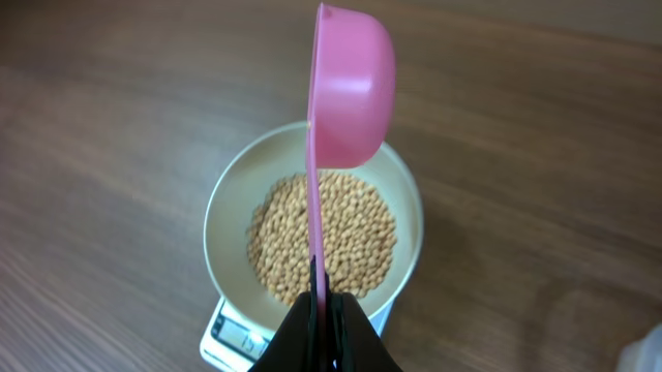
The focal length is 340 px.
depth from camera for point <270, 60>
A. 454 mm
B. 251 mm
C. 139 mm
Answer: A.
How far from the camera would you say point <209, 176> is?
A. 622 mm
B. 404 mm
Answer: B.
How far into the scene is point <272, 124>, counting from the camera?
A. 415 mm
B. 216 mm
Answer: A.
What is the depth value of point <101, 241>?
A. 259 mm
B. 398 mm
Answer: B.
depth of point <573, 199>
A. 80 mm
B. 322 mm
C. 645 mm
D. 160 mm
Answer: B.
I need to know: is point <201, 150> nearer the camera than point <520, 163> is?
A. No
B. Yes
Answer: A.
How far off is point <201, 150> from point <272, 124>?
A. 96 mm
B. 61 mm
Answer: A.
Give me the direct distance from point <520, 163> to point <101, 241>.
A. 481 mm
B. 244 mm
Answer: A.
